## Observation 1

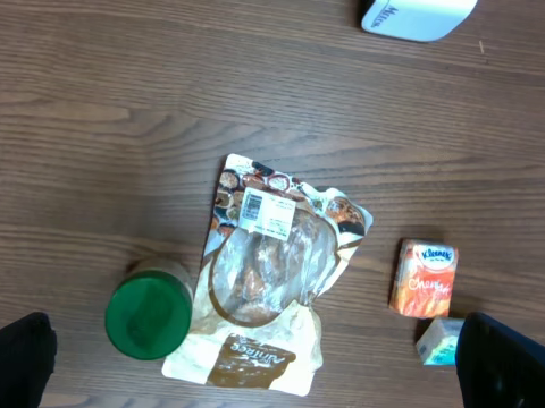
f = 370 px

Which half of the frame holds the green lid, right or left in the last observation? Left.
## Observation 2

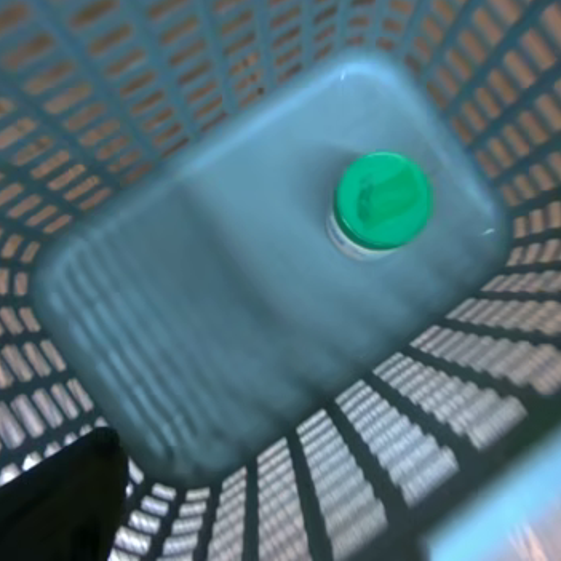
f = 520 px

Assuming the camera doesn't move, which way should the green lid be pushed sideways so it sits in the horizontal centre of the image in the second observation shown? Left.
